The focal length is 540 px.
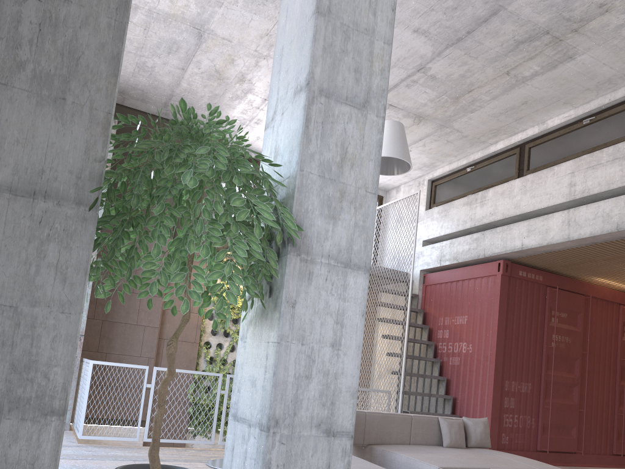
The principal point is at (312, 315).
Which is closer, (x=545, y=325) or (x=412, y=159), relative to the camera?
(x=545, y=325)

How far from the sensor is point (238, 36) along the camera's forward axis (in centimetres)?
658

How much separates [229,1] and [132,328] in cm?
495

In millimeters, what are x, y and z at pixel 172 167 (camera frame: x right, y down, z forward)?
(-501, -527, 1913)

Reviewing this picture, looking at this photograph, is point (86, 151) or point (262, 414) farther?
point (262, 414)

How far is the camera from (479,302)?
859 cm

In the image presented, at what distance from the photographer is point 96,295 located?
215 cm

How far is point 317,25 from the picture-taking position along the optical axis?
2.33 meters

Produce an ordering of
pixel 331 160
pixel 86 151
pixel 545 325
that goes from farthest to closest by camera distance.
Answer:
pixel 545 325 → pixel 331 160 → pixel 86 151

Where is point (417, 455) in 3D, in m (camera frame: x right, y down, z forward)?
(1.03, 1.38, 5.27)

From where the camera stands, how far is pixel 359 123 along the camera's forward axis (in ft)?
7.88

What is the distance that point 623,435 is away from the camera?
362 inches

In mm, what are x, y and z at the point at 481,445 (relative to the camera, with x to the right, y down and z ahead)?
(1990, 1536, 6311)

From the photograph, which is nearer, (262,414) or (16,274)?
(16,274)

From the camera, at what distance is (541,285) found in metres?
8.67

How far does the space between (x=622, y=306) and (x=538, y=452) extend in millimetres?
3243

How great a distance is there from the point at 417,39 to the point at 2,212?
19.0ft

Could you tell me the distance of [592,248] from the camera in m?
7.37

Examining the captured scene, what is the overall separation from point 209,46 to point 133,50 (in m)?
1.10

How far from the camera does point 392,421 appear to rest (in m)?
5.92

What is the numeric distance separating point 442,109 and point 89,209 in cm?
700

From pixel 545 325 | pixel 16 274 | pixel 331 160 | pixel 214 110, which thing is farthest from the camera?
pixel 545 325

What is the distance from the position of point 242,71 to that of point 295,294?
6.14m
